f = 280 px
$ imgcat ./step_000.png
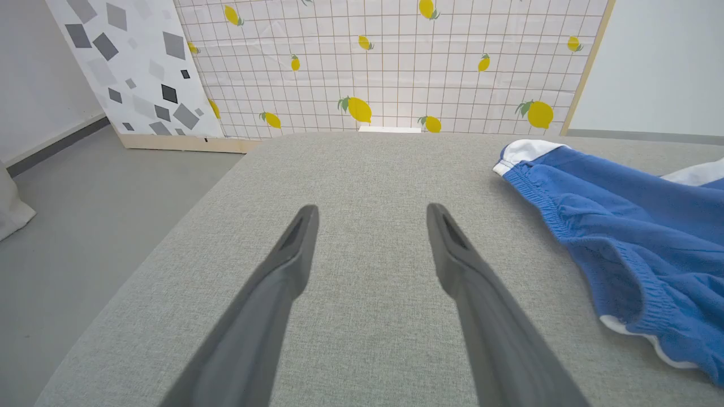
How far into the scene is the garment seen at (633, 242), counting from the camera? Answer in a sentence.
The estimated depth of the garment seen at (633, 242) from the camera is 21.0 cm.
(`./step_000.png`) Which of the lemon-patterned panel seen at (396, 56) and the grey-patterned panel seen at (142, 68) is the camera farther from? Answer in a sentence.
Between the grey-patterned panel seen at (142, 68) and the lemon-patterned panel seen at (396, 56), the one that lies farther from the camera is the grey-patterned panel.
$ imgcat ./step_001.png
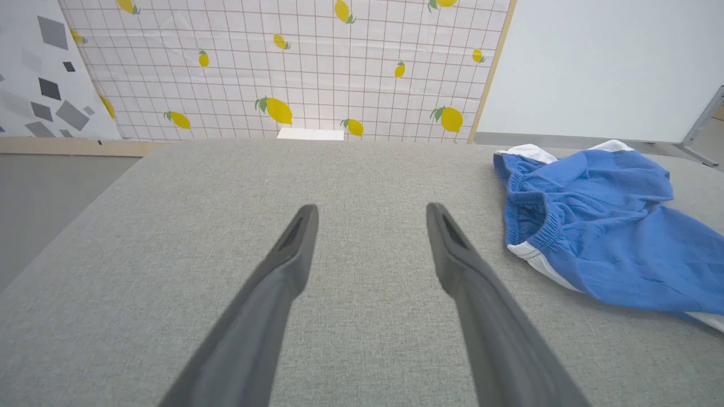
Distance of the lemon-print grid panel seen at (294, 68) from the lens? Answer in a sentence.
In camera coordinates, the lemon-print grid panel seen at (294, 68) has a depth of 85.0 cm.
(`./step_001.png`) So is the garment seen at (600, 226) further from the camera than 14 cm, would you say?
Yep.
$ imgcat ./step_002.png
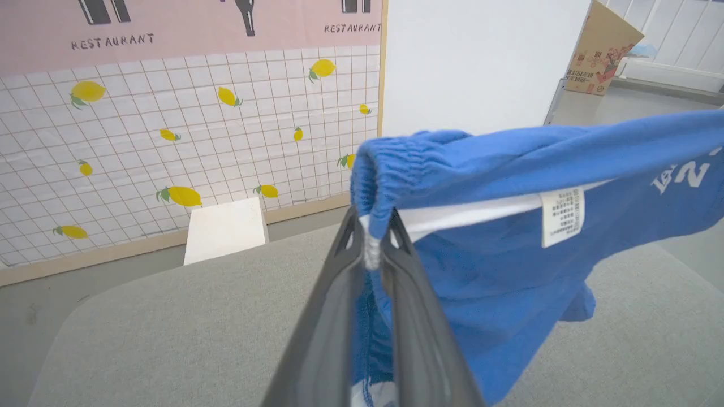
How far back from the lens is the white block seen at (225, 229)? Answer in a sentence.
The range from the camera to the white block seen at (225, 229) is 86.5 cm.
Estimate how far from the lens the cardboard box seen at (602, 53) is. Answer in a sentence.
The z-distance from the camera to the cardboard box seen at (602, 53) is 212.2 cm.
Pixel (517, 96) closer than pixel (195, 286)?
Nope.
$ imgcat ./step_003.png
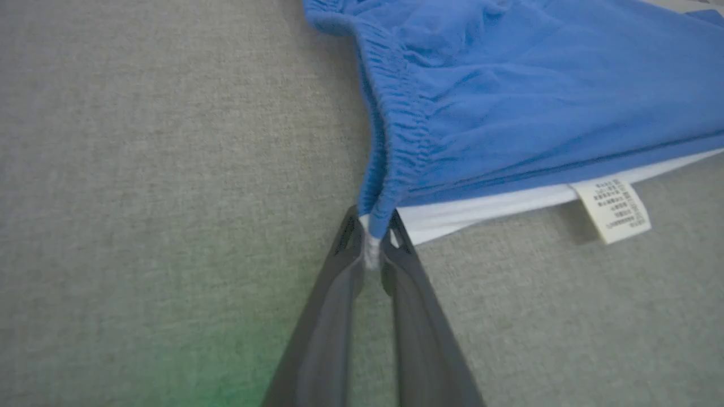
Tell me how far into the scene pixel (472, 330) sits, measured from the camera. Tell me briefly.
The camera's distance to pixel (472, 330) comes out to 9.3 cm.
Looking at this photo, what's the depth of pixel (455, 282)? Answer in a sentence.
In this image, the depth of pixel (455, 282) is roughly 9.7 cm.
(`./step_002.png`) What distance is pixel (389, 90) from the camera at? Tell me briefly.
The range from the camera to pixel (389, 90) is 115.0 cm.
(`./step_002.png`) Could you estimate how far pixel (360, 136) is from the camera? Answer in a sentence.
From where the picture was taken, pixel (360, 136) is about 100.5 cm away.
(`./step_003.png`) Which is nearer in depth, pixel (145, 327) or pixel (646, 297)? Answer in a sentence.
The nearer to the camera, of pixel (145, 327) and pixel (646, 297), is pixel (145, 327).
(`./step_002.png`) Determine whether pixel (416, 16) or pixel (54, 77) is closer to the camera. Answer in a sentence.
Between pixel (416, 16) and pixel (54, 77), the one that comes first in depth is pixel (54, 77).
